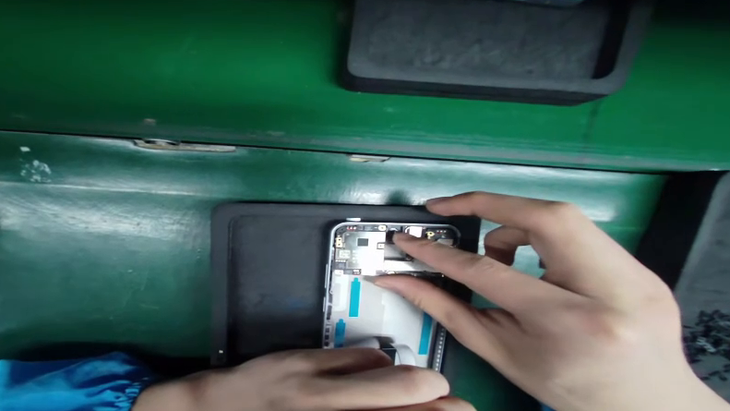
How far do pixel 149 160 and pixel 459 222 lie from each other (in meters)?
0.19

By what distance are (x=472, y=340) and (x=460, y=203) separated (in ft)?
0.29

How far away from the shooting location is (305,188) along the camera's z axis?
0.606ft

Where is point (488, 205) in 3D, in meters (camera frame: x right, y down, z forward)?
(0.051, 0.001, 0.151)

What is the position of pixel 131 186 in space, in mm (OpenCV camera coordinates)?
(-145, -18, 152)

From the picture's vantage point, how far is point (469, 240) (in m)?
0.19

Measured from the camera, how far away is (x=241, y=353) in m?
0.17

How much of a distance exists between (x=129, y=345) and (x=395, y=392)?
0.18 m

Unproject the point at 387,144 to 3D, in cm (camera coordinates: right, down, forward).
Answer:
(1.1, -5.2, 20.6)

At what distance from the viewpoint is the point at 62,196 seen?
140 millimetres

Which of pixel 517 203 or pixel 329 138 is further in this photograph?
pixel 329 138

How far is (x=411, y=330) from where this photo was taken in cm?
19.4

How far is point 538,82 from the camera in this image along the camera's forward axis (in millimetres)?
209

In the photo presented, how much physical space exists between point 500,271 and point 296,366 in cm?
11.0

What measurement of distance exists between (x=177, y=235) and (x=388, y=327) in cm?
16.1

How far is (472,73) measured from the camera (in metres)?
0.21

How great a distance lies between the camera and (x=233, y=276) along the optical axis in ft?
0.54

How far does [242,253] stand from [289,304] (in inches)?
2.17

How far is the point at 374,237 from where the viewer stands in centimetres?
17.8
